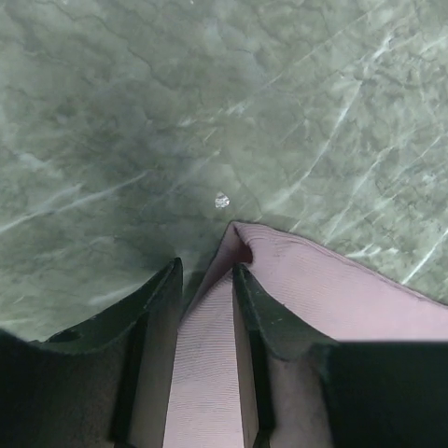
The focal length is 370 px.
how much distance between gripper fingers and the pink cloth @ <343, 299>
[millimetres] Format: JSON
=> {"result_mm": 103}
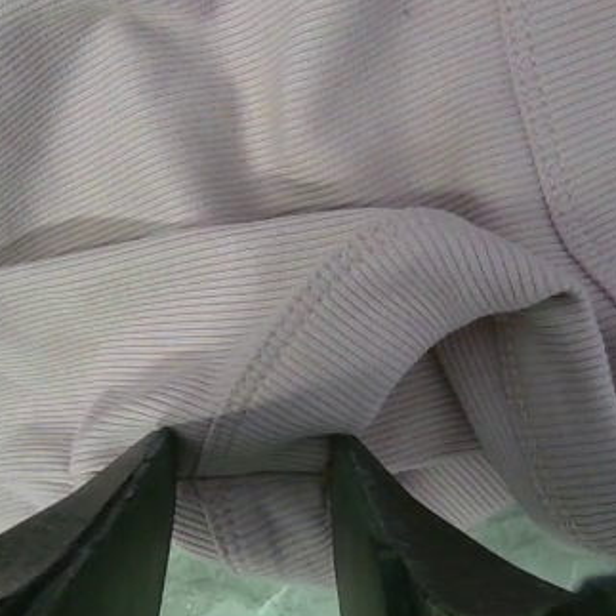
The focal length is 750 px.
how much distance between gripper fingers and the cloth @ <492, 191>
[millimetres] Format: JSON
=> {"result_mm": 68}
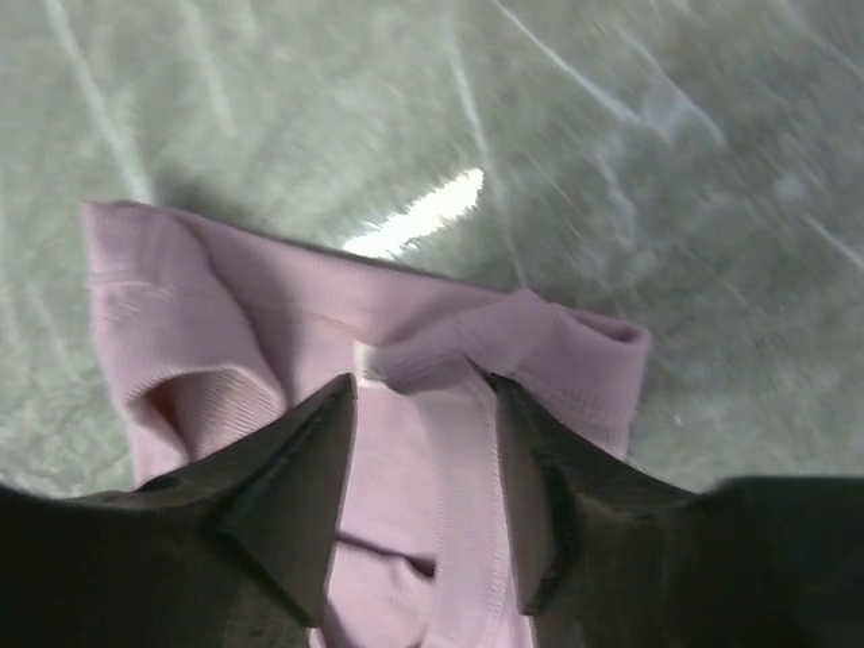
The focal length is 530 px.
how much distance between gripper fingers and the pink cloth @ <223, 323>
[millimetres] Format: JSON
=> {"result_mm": 63}
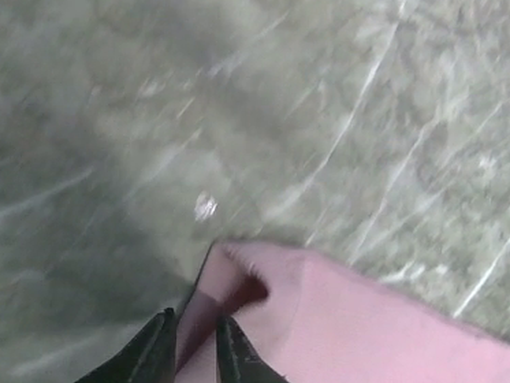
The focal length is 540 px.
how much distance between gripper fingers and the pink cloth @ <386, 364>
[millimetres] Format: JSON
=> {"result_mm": 108}
